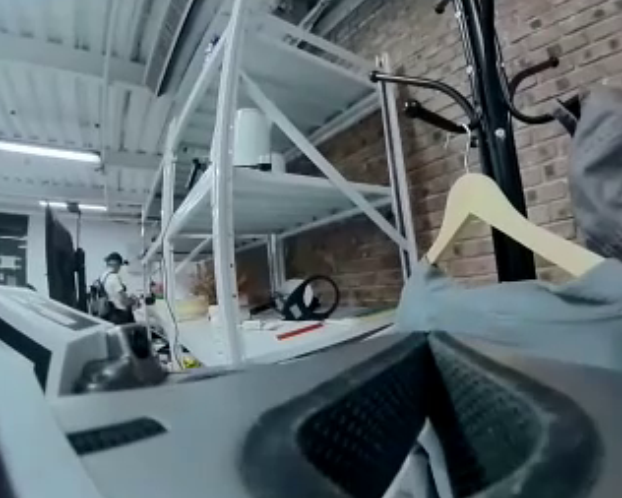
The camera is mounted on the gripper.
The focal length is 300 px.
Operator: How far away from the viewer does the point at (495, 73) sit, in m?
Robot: 0.279
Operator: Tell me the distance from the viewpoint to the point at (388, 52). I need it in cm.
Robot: 110.3
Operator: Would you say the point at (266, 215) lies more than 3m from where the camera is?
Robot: Nope
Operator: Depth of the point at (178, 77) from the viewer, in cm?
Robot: 211.6
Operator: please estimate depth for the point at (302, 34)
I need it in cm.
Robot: 83.0
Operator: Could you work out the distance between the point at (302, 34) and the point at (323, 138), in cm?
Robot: 66.8
